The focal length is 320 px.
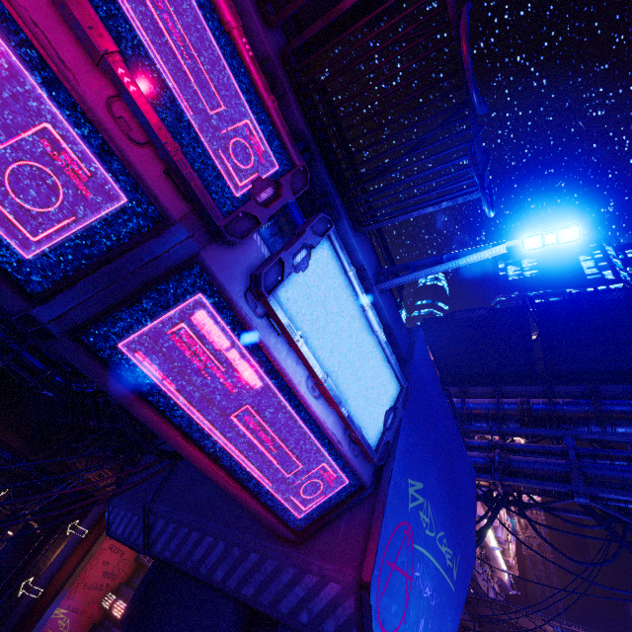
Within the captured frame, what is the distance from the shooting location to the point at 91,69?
249 cm

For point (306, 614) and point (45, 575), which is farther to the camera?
point (45, 575)

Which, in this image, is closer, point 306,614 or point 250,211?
point 250,211

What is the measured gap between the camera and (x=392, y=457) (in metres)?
5.65

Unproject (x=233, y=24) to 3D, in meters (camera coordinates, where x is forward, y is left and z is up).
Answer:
(3.11, 0.81, 2.87)

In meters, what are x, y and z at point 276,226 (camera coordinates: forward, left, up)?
(4.56, 0.56, 1.29)

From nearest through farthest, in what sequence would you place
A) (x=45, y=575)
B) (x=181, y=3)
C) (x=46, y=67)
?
1. (x=46, y=67)
2. (x=181, y=3)
3. (x=45, y=575)

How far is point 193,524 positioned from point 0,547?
119ft

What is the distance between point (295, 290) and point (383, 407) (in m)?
2.77

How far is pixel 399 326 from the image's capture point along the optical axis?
713cm

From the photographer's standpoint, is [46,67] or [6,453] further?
[6,453]

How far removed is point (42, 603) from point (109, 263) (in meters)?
32.8

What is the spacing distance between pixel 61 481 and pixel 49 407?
367 inches

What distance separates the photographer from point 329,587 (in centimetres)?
477

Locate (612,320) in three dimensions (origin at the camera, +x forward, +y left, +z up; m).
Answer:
(11.77, -11.06, -0.17)

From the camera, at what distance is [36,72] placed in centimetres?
234

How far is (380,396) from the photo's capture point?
528cm

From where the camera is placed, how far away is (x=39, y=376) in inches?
466

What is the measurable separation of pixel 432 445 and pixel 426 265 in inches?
174

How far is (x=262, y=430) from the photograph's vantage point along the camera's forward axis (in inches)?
167

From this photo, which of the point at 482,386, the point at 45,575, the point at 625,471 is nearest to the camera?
the point at 625,471

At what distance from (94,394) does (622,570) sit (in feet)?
335

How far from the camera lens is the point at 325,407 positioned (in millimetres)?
4562
